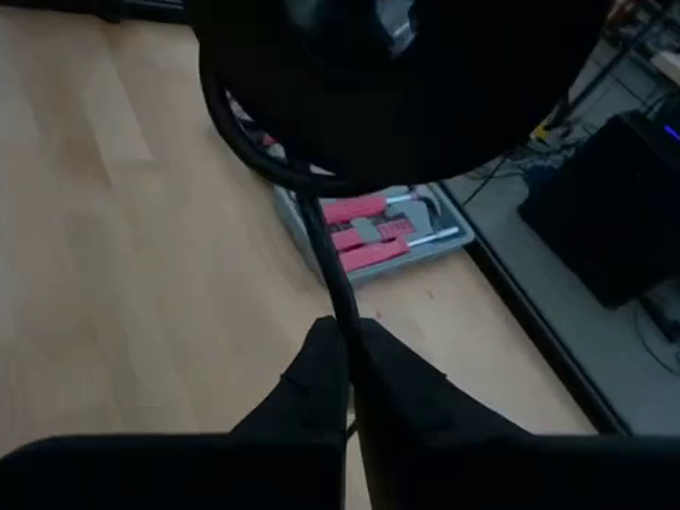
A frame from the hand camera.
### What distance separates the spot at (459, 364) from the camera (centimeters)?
42.4

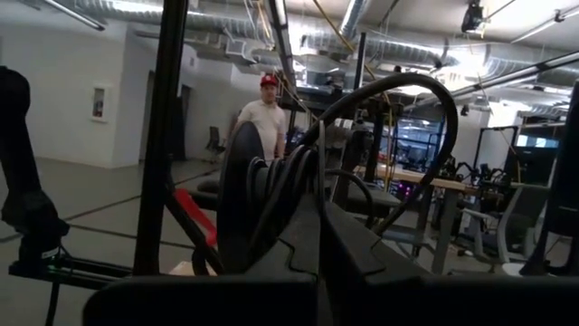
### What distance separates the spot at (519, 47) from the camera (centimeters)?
433.4

